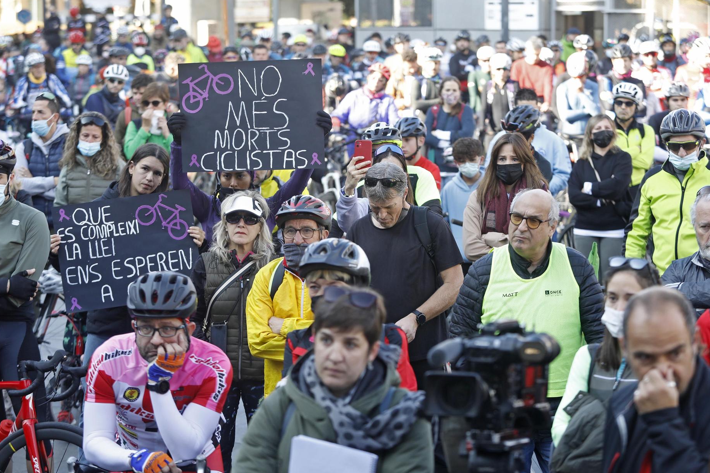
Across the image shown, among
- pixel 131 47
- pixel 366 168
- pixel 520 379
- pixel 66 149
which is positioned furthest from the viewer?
pixel 131 47

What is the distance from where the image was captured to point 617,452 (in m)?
6.78

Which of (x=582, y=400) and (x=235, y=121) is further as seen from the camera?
(x=235, y=121)

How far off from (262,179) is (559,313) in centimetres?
525

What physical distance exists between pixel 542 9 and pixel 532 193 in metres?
55.0

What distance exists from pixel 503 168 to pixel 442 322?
2.69 meters

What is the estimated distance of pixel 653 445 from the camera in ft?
20.6

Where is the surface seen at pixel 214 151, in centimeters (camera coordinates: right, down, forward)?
(-95, -57, 1389)

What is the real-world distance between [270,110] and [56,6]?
56385mm

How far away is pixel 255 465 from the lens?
701 cm

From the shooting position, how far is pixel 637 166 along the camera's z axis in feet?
67.2

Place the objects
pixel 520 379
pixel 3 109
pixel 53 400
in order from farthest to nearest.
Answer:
1. pixel 3 109
2. pixel 53 400
3. pixel 520 379

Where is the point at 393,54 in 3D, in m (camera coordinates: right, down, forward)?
(0.84, -3.92, 44.30)

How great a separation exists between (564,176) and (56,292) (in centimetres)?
502

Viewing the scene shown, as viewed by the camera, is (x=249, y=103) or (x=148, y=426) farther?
(x=249, y=103)

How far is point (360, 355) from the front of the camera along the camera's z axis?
278 inches

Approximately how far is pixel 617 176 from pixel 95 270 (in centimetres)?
679

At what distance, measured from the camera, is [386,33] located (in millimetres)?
69277

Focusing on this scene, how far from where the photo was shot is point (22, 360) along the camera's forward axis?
1232 centimetres

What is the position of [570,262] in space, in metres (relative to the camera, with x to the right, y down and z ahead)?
(1.11, 0.13, 10.54)

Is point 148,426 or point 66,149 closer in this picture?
point 148,426

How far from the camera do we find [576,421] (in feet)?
26.1

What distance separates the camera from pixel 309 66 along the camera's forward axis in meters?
14.1
